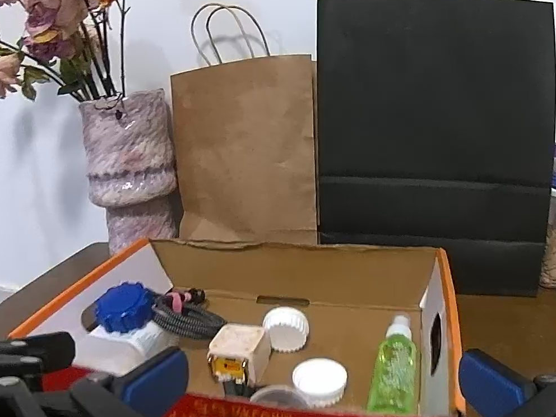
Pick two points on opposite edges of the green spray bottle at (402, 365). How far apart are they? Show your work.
Real span ≈ 3.4 cm
Edge pixels: (374, 365), (418, 366)
Span in pixels = √((418 − 374)² + (366 − 365)²) = 44 px
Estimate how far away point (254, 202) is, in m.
0.516
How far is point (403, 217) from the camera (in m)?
0.446
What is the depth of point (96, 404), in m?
0.072
